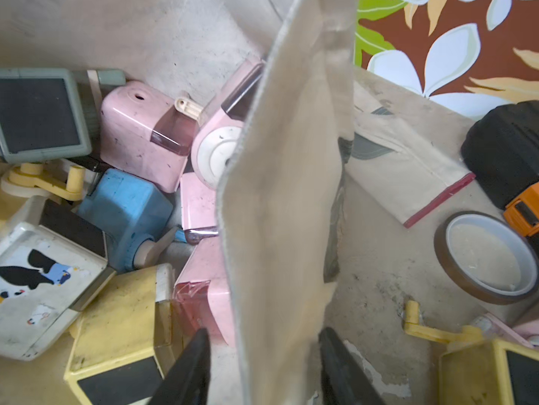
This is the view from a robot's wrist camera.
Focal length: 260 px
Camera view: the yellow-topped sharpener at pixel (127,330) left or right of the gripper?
left

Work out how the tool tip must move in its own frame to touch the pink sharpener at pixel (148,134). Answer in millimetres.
left 92 millimetres / up 40 millimetres / forward 134 millimetres

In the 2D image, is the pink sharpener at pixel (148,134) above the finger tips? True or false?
true

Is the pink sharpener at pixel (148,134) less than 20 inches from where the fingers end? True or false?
true

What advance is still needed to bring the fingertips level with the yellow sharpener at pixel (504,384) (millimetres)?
22 millimetres

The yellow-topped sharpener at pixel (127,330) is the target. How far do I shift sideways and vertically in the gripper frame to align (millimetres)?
left 87 millimetres / down 53 millimetres

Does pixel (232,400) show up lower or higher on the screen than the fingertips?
lower

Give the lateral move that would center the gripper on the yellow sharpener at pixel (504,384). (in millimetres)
right 133 millimetres

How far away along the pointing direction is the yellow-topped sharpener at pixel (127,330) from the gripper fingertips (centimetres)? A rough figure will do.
5 centimetres

